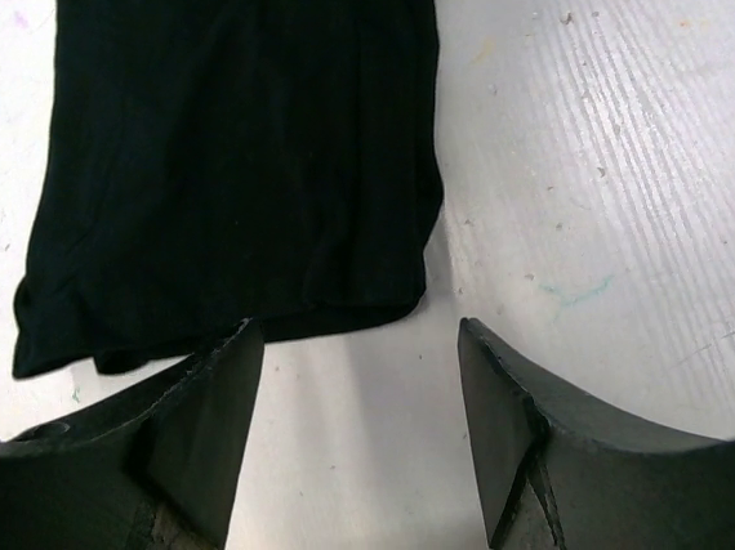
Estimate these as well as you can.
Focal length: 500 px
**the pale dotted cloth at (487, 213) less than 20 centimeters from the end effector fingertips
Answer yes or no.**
no pale dotted cloth visible

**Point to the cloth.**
(228, 138)

